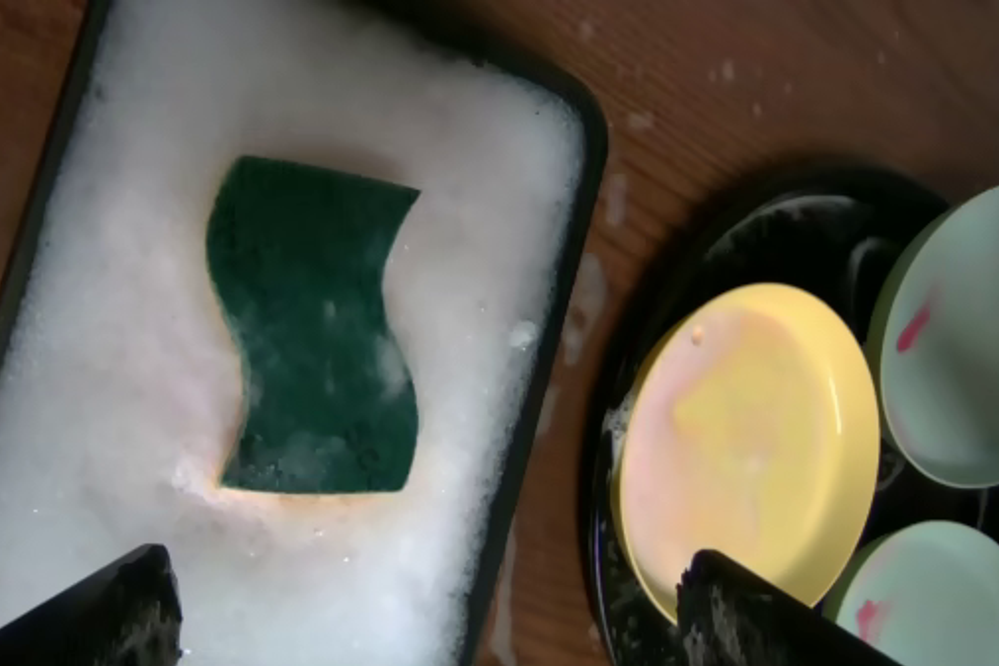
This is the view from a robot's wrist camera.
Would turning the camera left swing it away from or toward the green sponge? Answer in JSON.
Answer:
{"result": "toward"}
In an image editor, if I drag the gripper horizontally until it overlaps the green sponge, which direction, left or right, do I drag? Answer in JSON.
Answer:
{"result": "left"}
